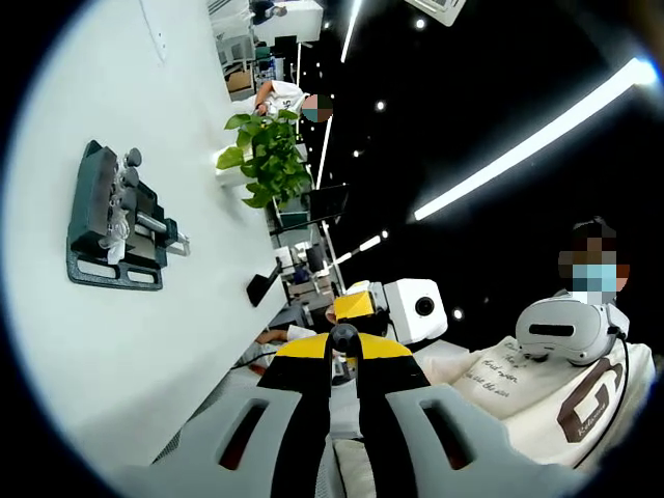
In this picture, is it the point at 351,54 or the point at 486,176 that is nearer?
the point at 486,176

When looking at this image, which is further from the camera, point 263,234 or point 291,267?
point 291,267

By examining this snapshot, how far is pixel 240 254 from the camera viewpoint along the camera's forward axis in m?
0.696

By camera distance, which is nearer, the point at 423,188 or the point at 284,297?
the point at 284,297

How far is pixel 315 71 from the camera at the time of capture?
4285 mm

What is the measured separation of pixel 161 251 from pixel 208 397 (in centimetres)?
23.3

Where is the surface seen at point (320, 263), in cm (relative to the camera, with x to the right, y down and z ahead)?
(-33.8, 37.2, 381.0)

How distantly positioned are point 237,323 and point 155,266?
330mm

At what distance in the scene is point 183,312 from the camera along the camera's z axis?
9.82 inches

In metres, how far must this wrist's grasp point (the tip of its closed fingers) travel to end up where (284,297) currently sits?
1.387

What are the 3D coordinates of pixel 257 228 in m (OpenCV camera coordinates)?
(-0.464, -0.073, 1.185)

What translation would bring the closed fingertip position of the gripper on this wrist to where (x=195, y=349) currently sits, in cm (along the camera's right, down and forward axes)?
(-21.8, 10.2, 13.0)

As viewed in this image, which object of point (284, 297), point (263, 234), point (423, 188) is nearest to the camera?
point (263, 234)

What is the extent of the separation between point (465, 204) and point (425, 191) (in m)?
0.675

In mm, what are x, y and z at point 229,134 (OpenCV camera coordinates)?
(-536, -525, 883)

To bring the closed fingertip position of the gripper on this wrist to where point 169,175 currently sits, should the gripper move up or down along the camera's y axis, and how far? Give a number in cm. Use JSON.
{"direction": "up", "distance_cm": 17.4}

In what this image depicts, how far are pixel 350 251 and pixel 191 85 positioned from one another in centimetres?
479.8

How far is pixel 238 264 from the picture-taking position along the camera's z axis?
64.2 cm

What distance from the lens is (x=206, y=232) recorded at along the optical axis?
435mm

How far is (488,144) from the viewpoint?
1.776 meters

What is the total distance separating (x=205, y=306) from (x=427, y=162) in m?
3.002

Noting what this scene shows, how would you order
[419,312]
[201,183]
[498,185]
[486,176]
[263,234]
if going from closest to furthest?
[419,312] < [201,183] < [263,234] < [486,176] < [498,185]

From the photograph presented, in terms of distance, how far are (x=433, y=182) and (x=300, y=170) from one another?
2.525 metres

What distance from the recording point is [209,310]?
1.121ft

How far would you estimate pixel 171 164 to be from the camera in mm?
294

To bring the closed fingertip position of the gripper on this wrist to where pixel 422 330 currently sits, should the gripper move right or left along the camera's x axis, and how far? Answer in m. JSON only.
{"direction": "right", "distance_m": 0.091}

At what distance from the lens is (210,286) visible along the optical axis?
0.381m
